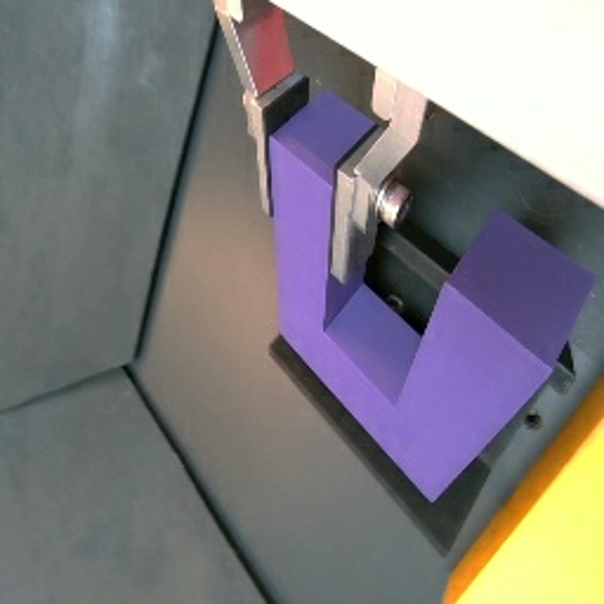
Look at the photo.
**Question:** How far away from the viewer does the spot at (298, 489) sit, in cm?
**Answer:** 26.1 cm

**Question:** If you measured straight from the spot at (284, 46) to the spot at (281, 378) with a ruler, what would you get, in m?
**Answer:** 0.173 m

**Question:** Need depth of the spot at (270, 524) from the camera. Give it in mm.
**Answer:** 279 mm

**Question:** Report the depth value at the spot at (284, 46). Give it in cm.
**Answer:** 12.8 cm

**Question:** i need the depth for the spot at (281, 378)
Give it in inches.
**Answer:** 10.3 in

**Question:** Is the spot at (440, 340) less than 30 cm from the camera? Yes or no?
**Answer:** Yes

